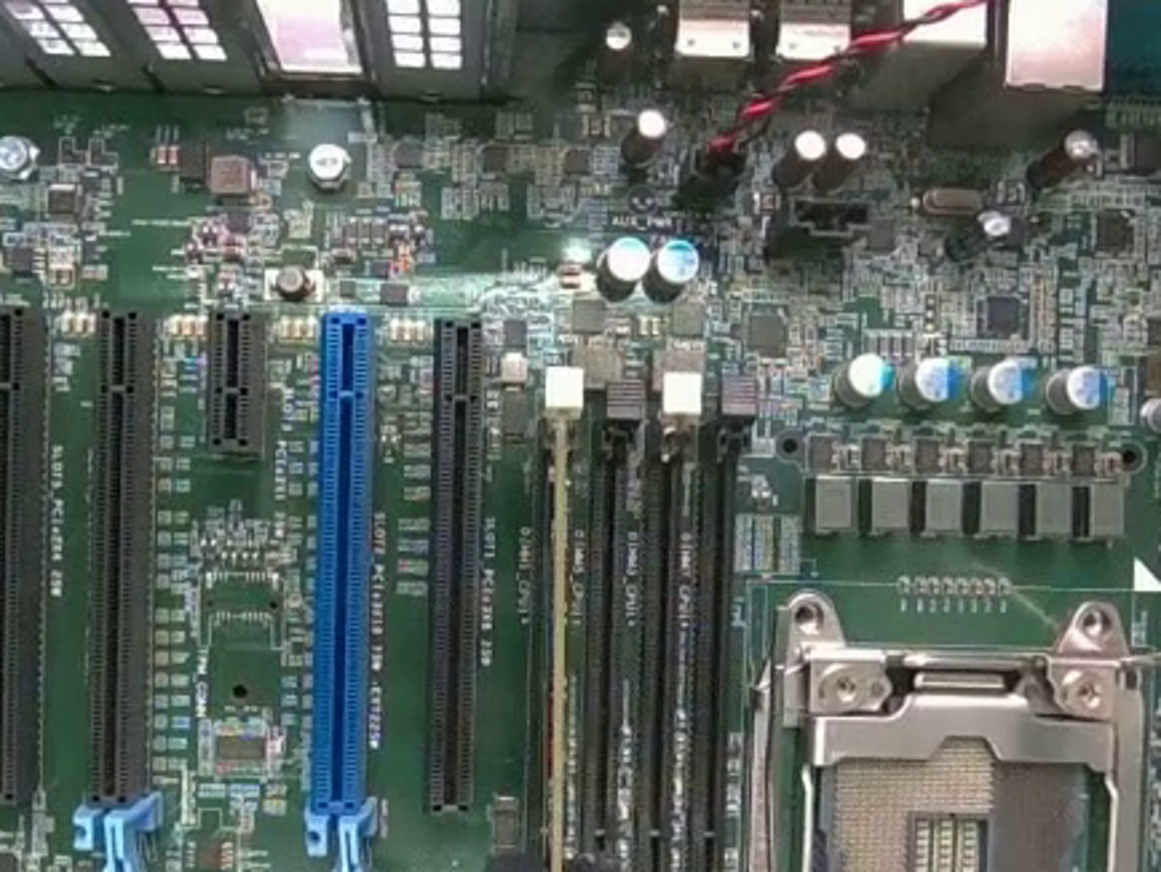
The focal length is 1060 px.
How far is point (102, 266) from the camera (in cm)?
19.7
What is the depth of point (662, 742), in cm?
19.8
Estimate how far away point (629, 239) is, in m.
0.191
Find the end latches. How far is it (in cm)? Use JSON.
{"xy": [568, 389], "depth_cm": 18.0}
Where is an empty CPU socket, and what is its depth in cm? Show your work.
Pixel: (956, 827)
Edge pixels: (806, 813), (1137, 825)
Span in the image = sqrt((1137 - 806)^2 + (825 - 813)^2) = 331 px
Physical span: about 6.5 cm
Depth = focal length * physical span / span in the image = 1060 * 6.5 / 331 = 20.8 cm
